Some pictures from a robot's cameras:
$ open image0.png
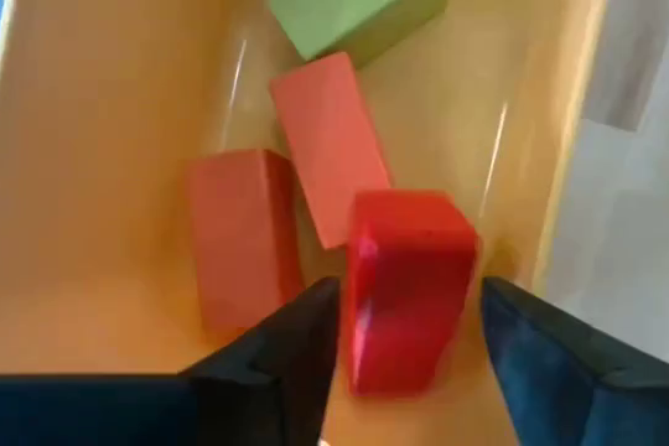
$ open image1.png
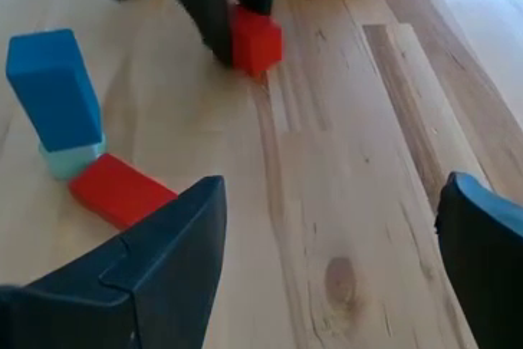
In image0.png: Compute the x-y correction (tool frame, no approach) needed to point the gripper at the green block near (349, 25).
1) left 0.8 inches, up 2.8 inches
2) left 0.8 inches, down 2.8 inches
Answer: 1
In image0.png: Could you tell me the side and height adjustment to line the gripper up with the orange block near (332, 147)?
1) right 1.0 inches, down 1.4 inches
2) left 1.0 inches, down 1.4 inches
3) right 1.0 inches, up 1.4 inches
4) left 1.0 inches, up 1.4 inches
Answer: 4
